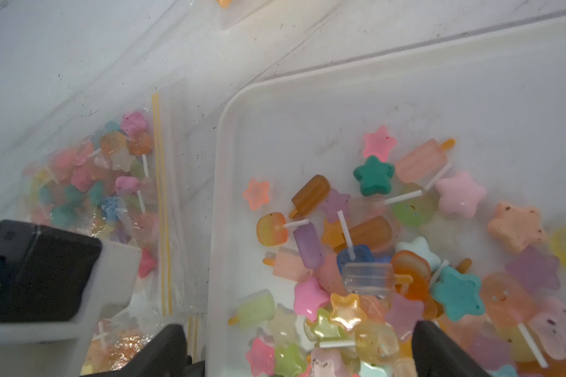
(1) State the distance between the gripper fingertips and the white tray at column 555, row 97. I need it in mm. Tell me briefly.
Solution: Around 172 mm, I'd say.
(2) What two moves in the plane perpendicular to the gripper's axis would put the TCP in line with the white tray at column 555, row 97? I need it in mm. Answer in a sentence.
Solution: Move 137 mm right and 63 mm up.
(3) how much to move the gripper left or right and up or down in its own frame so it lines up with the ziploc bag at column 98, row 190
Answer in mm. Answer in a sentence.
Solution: It's 181 mm left and 25 mm down.
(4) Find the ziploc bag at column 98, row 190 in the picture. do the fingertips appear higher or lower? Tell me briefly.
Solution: In the picture, the fingertips appear lower than the ziploc bag at column 98, row 190.
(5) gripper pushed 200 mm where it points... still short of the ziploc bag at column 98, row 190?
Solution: no
